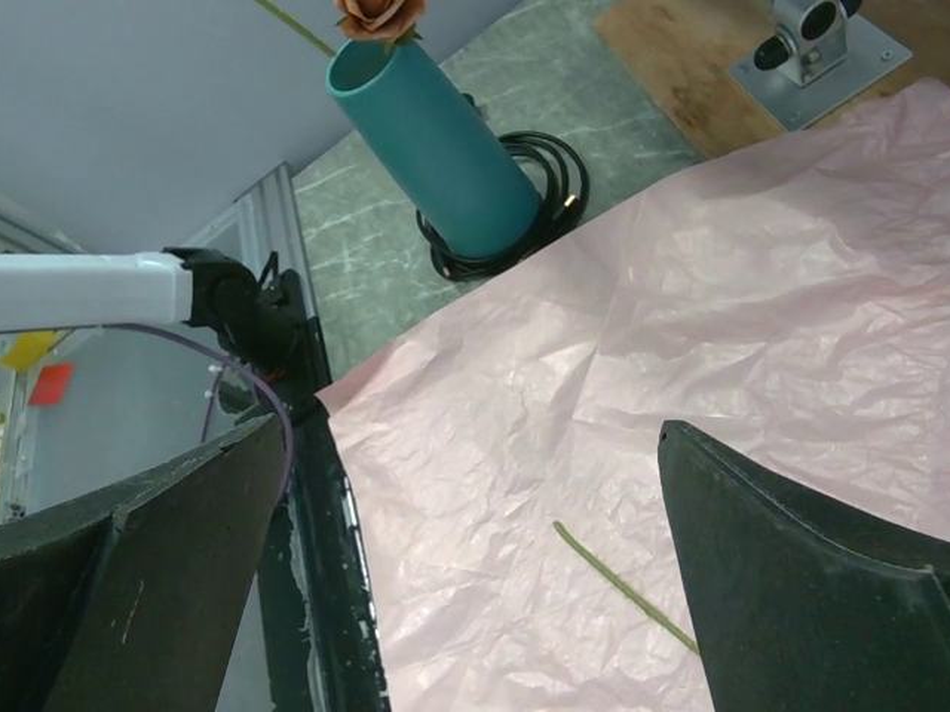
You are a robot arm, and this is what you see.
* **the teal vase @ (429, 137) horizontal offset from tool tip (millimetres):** left by 43
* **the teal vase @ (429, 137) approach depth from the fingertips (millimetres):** 359
